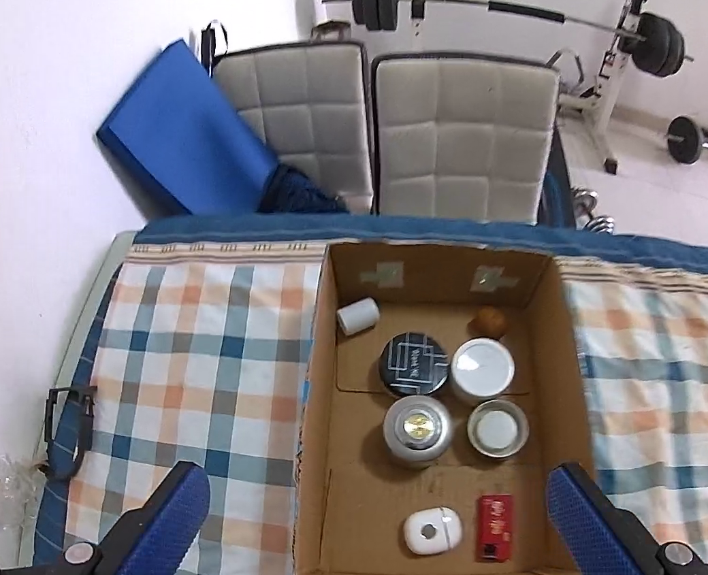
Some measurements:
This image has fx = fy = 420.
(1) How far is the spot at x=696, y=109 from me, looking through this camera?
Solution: 1819 mm.
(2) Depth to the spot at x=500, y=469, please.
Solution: 404 mm.
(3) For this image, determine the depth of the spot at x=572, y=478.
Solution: 89 mm.
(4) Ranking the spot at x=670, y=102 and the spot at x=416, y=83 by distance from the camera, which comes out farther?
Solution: The spot at x=670, y=102.
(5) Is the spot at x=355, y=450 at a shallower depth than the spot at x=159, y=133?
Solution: Yes.
